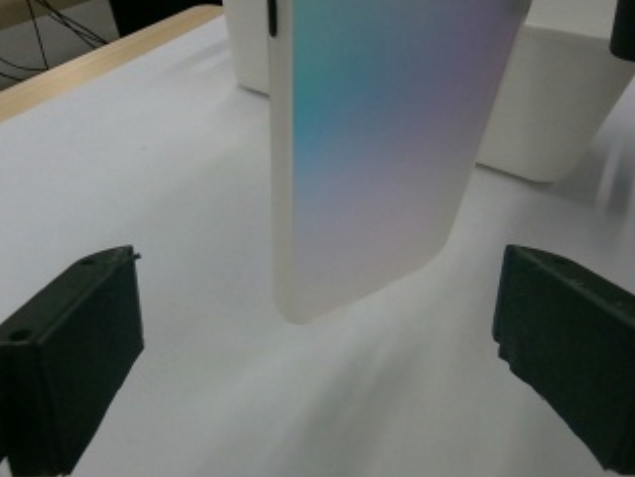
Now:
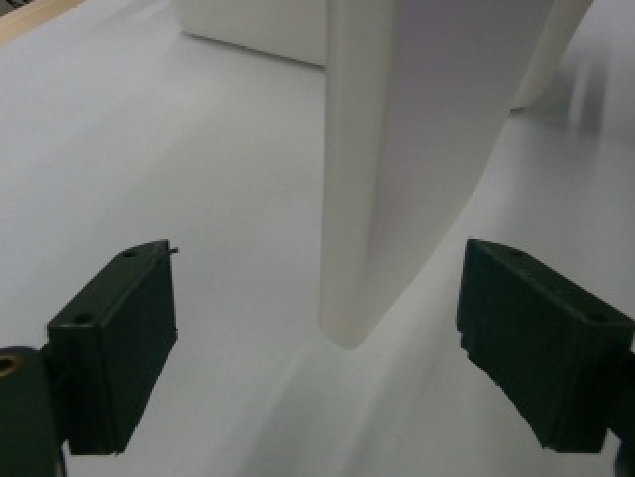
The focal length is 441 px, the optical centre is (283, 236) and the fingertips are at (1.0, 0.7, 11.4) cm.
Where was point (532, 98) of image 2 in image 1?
[560, 172]
